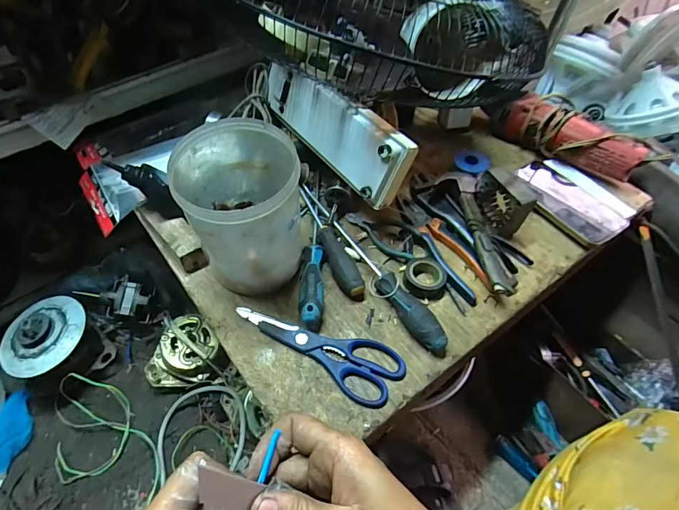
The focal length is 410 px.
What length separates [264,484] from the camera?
0.23 m

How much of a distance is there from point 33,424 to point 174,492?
68.4cm

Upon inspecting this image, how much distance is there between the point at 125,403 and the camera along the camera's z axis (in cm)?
69.5

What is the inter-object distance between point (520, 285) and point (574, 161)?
24.5cm

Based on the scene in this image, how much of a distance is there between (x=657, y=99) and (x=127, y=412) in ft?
3.55

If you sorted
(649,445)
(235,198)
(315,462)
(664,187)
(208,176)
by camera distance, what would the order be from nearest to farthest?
(315,462) → (649,445) → (208,176) → (235,198) → (664,187)

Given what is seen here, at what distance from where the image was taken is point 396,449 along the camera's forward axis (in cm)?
71.9

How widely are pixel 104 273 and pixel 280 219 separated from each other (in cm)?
55.9

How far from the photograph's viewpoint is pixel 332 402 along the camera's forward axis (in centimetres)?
45.4

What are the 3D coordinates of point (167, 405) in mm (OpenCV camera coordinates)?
(-318, 278, 721)

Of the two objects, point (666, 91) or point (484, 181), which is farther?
point (666, 91)

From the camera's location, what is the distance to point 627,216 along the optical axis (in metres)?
0.61

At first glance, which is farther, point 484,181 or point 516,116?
point 516,116

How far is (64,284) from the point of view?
29.83 inches

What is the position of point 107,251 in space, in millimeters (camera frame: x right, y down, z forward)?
(-488, -8, 808)

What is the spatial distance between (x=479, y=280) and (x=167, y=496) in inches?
17.98

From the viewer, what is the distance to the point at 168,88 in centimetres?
67.2

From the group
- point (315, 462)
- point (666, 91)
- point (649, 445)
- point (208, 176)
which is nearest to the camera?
point (315, 462)

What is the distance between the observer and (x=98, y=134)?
62.2cm

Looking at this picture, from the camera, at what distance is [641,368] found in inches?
27.19

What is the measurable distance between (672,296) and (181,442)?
2.877 ft

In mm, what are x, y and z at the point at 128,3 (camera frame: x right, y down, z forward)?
(-352, -418, 643)

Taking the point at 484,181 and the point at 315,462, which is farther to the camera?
the point at 484,181
